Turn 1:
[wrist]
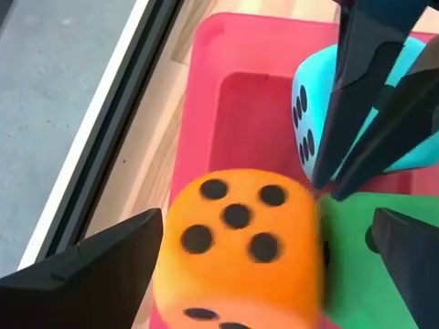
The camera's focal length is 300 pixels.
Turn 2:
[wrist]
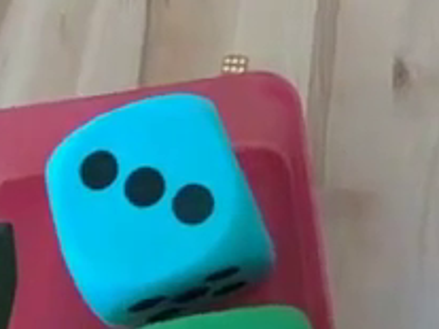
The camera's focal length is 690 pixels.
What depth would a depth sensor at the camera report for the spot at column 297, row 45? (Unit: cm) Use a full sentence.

The z-distance from the camera to the spot at column 297, row 45 is 38.4cm.

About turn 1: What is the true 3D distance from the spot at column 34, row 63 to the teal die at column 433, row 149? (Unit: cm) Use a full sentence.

Taking depth into account, the spot at column 34, row 63 and the teal die at column 433, row 149 are 143.5cm apart.

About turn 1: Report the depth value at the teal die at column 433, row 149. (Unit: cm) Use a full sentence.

The teal die at column 433, row 149 appears at a camera distance of 15.4cm.

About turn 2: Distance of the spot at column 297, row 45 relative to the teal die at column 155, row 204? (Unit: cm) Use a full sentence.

The actual distance between the teal die at column 155, row 204 and the spot at column 297, row 45 is close to 15.3cm.

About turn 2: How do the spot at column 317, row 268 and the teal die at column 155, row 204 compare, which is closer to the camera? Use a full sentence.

Between the spot at column 317, row 268 and the teal die at column 155, row 204, the lens is nearest to the teal die at column 155, row 204.

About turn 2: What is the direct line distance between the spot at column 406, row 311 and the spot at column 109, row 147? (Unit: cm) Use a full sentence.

The 3D distance between the spot at column 406, row 311 and the spot at column 109, row 147 comes to 15.9cm.

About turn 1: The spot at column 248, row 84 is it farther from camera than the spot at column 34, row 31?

no

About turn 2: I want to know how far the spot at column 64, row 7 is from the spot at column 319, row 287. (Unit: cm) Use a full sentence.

The vector from the spot at column 64, row 7 to the spot at column 319, row 287 has a length of 22.8cm.

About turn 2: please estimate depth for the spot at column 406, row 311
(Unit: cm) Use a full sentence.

The image puts the spot at column 406, row 311 at a depth of 32.9cm.

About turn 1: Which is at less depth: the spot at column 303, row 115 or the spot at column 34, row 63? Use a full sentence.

In the comparison between the spot at column 303, row 115 and the spot at column 34, row 63, the closer to the camera is the spot at column 303, row 115.

